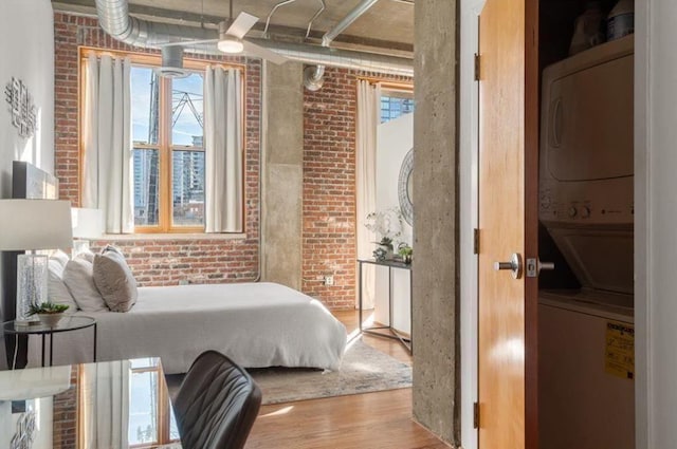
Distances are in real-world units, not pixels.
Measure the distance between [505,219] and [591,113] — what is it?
0.67 m

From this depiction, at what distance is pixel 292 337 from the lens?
14.0 ft

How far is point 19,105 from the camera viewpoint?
377 cm

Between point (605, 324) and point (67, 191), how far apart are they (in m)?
5.76

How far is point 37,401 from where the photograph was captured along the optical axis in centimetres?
162

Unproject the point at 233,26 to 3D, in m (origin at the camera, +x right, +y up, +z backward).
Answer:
(-0.73, 1.38, -3.76)

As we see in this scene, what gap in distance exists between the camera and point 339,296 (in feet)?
24.1

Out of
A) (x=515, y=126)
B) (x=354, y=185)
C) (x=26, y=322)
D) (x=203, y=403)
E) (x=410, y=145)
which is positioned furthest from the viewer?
(x=354, y=185)

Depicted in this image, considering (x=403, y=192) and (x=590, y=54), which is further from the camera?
(x=403, y=192)

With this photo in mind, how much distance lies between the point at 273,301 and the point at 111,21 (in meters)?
2.93

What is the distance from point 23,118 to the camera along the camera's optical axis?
3.97m

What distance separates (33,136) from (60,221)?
2104mm

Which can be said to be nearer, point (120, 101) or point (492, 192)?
point (492, 192)

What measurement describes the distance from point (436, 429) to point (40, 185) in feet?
10.8

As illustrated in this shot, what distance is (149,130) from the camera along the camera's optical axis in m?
6.43

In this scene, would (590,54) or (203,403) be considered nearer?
(203,403)

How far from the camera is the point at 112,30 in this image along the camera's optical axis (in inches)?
198

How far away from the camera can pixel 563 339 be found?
2.28m

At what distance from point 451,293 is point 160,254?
4.45m

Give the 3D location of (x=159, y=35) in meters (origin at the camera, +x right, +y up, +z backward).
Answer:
(-1.75, 1.85, -5.27)

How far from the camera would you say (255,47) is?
416cm

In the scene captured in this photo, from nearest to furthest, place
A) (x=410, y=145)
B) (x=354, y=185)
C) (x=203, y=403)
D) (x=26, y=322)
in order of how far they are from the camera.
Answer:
(x=203, y=403), (x=26, y=322), (x=410, y=145), (x=354, y=185)

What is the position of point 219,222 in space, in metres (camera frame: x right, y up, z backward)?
(-1.46, 0.03, -6.61)
